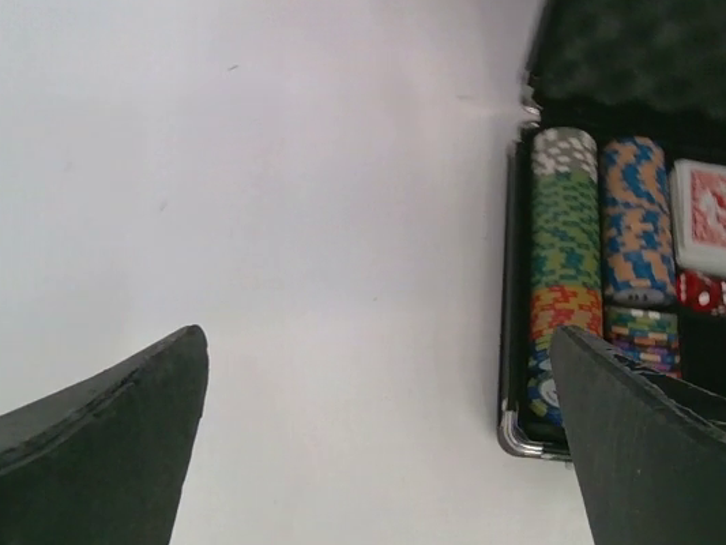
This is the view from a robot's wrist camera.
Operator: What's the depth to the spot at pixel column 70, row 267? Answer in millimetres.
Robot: 364 millimetres
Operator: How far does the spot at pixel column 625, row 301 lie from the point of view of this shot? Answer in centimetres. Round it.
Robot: 33 centimetres
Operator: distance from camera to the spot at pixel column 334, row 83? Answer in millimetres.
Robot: 425 millimetres
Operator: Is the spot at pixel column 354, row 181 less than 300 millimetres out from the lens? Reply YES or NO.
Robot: NO
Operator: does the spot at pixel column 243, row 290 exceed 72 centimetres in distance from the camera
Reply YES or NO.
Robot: NO
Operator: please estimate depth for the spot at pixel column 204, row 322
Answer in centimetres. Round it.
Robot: 35 centimetres
